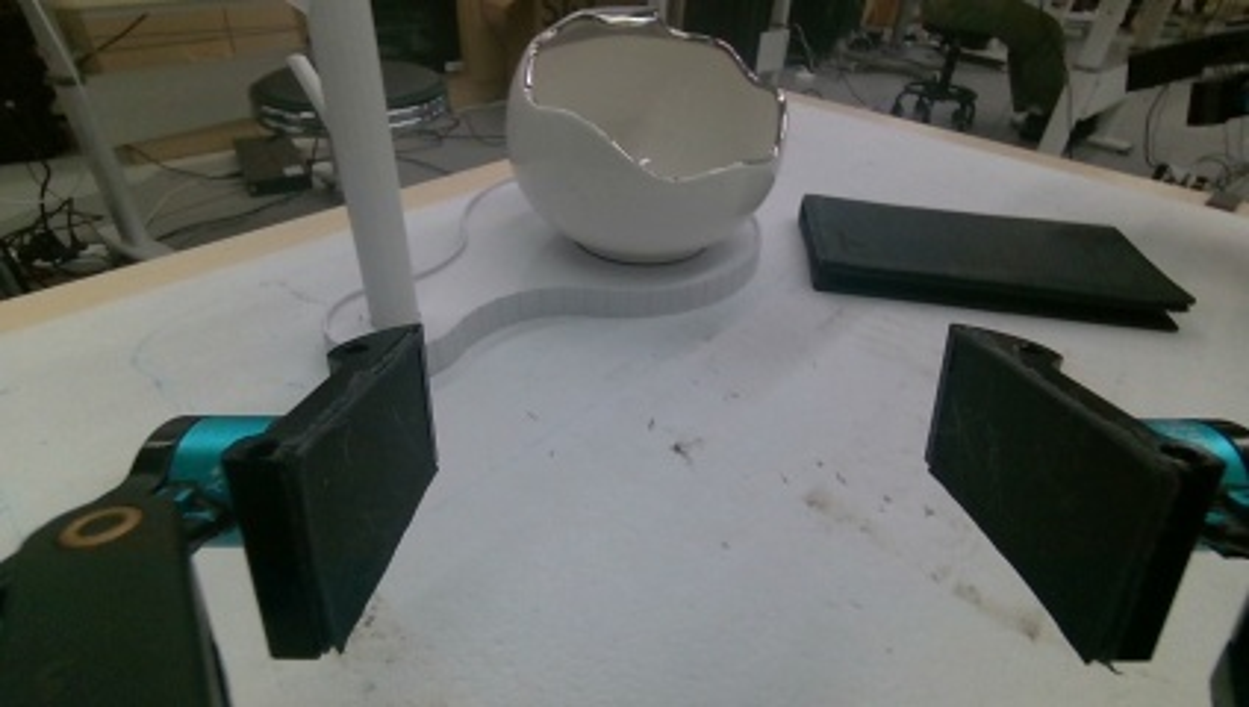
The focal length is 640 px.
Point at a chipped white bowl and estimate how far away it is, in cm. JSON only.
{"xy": [643, 116], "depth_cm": 35.5}
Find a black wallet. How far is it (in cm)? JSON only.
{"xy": [1029, 266], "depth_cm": 33.7}
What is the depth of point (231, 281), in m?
0.315
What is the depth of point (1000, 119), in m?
3.060
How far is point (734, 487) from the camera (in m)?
0.223
